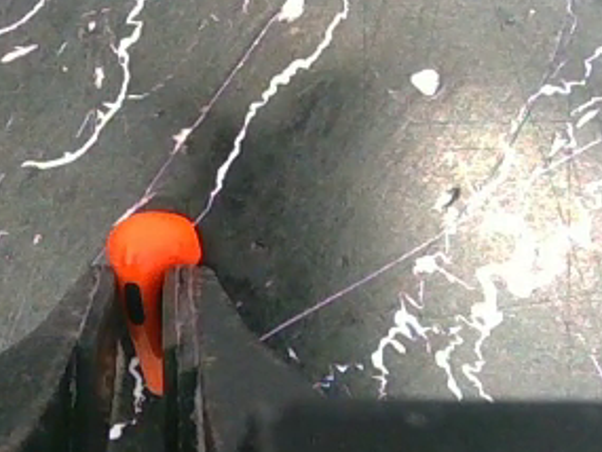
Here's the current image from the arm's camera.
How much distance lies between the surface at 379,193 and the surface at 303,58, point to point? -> Approximately 2.8 cm
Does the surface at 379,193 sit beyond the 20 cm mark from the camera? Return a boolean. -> False
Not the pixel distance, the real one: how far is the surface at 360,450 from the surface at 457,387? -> Approximately 12.4 cm
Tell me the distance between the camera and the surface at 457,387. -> Approximately 15.4 cm
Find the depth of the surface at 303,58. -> Approximately 14.9 cm
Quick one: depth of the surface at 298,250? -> Approximately 15.3 cm
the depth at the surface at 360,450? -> Approximately 3.4 cm
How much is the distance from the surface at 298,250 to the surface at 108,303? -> Approximately 4.4 cm
